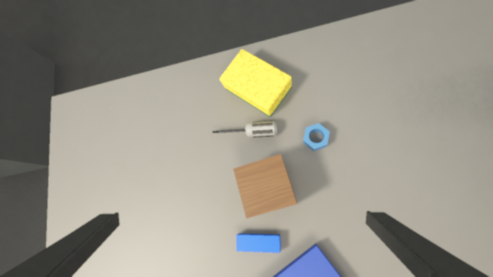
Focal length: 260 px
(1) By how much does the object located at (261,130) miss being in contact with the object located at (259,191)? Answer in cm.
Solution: 3.7
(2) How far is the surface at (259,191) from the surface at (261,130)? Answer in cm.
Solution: 9.5
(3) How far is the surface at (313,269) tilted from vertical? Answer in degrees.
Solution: 90
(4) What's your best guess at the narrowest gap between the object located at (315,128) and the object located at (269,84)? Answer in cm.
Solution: 5.4
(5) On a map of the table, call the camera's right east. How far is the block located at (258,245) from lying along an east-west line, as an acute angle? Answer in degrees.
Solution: 0
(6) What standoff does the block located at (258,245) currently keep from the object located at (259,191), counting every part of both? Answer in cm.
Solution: 2.3
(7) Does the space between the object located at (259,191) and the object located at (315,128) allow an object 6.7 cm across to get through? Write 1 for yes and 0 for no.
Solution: 0
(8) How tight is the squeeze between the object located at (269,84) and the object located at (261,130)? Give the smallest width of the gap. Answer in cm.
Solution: 1.0
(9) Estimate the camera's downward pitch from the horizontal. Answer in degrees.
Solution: 73
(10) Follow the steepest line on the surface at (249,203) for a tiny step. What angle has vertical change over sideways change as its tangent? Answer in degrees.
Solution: 0
